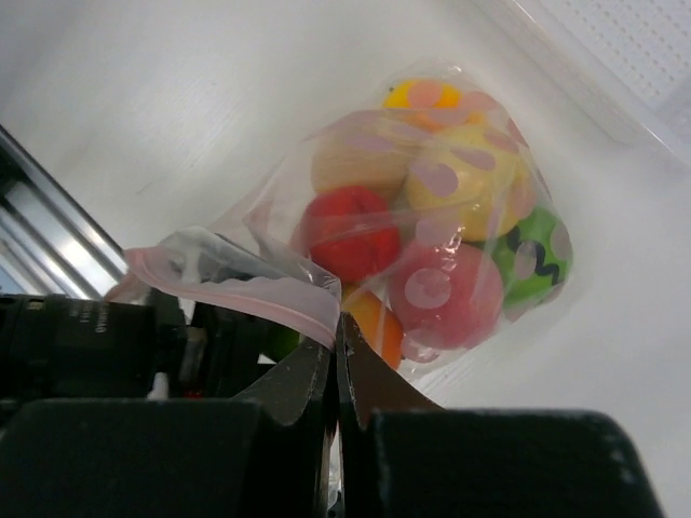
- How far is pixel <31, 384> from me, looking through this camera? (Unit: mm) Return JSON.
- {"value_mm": 145}
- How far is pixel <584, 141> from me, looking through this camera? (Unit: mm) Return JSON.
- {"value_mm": 357}
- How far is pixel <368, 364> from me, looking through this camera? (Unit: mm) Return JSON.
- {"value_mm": 98}
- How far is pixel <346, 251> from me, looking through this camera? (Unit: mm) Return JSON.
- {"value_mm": 249}
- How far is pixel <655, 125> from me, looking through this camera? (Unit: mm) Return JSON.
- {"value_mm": 256}
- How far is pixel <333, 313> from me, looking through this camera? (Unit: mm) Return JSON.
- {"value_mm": 137}
